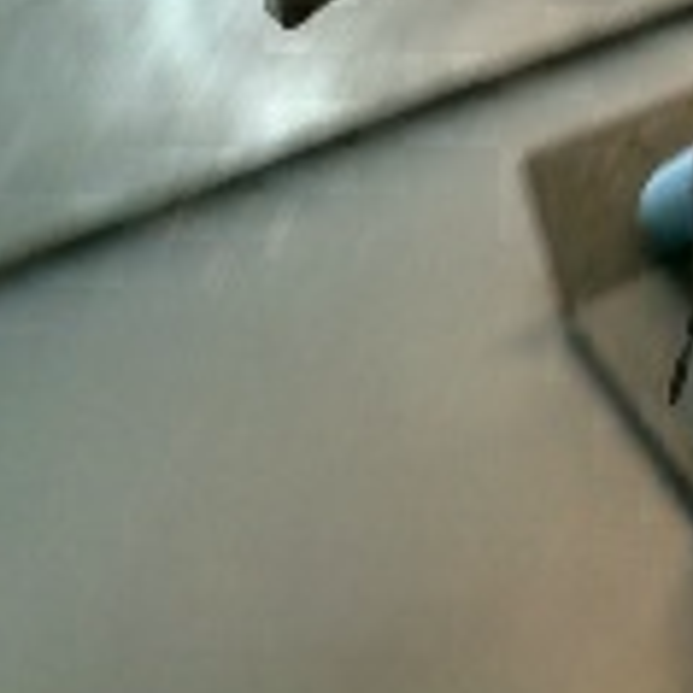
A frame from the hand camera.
[request] Which has the larger distance to the camera, the spot at pixel column 249, row 666 or the spot at pixel column 443, row 278?
[reply] The spot at pixel column 443, row 278.
[request] Relative to the camera, is the spot at pixel column 255, row 26 nearer than the spot at pixel column 320, row 449? Return a boolean.
[reply] False
[request] Figure out whether the spot at pixel column 120, row 531 or the spot at pixel column 584, row 8 is nearer the camera.
[reply] The spot at pixel column 120, row 531.
[request] depth of the spot at pixel column 449, row 525
[reply] Approximately 23.9cm.
[request] Distance, the spot at pixel column 255, row 26 to the spot at pixel column 120, row 531?
[reply] Approximately 20.0cm.
